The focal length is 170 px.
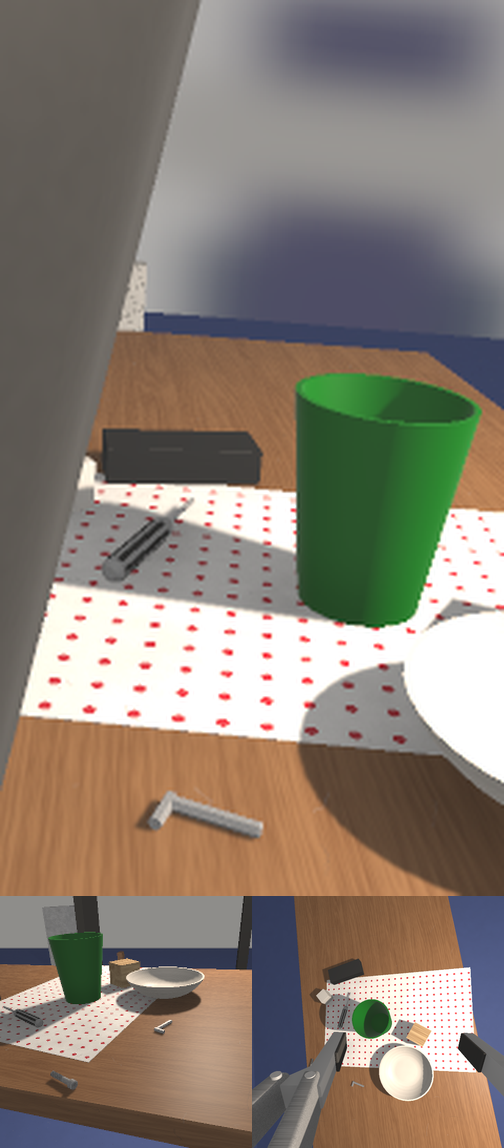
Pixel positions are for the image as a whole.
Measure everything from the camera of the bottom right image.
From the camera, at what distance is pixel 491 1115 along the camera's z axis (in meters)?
0.400

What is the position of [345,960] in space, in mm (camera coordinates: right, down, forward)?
(-103, -198, 534)

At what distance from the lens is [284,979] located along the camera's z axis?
144.1 cm

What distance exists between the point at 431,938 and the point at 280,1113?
0.526 m

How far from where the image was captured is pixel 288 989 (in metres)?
1.420

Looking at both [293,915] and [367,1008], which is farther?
[293,915]

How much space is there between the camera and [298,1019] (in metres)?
1.367

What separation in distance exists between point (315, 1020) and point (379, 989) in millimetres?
230

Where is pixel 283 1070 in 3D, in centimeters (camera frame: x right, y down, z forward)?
(-76.2, 39.1, 135.3)

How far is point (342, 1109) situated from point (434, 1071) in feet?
0.943

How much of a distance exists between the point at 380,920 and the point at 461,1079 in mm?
512

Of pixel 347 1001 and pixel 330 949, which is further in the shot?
pixel 330 949

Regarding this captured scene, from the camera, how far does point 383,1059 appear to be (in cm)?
44.2

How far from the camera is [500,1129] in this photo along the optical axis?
0.967 m

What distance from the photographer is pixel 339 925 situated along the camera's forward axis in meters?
0.552

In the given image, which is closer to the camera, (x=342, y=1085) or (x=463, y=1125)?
(x=463, y=1125)

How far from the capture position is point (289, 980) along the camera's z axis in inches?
56.11
